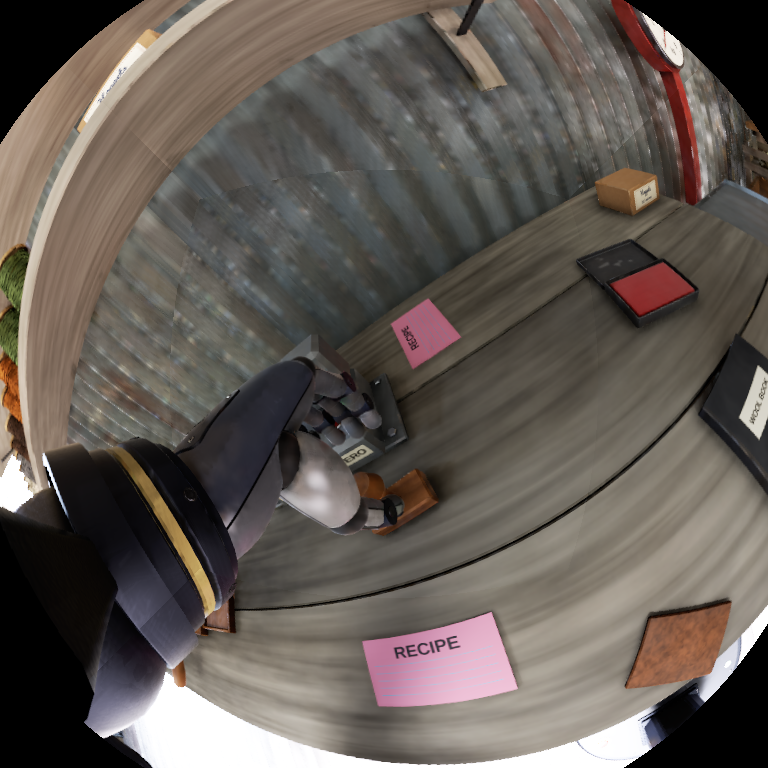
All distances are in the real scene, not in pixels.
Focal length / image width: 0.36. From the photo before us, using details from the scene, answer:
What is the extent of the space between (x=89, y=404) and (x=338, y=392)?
2.912 feet

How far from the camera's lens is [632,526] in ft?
0.40

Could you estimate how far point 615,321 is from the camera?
0.705 ft

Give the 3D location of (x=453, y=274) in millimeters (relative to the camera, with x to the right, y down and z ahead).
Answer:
(120, -189, 436)

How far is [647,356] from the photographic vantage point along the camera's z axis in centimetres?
17.5

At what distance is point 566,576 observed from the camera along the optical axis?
0.13 meters

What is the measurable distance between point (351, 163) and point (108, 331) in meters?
0.60

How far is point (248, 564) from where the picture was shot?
315 mm

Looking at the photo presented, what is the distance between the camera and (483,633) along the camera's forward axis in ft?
0.45

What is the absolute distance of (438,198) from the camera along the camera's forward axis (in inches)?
15.47

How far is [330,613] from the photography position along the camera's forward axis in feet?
0.70

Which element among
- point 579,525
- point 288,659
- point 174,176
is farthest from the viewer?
point 174,176

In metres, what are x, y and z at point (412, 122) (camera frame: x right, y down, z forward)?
(0.045, -0.410, 0.286)

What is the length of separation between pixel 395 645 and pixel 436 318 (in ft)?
1.32

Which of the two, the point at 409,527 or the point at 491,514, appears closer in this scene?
the point at 491,514

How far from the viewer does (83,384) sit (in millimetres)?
420

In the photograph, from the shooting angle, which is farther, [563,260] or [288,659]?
[563,260]

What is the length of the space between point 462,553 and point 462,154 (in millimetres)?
560

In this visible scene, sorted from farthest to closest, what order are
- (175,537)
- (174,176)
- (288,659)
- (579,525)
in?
(174,176) > (288,659) > (579,525) > (175,537)

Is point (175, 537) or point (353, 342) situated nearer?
point (175, 537)

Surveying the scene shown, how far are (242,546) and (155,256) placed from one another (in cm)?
53.0

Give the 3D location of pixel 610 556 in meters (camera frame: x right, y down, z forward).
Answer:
(0.165, 0.125, 0.121)

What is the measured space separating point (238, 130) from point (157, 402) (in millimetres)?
629
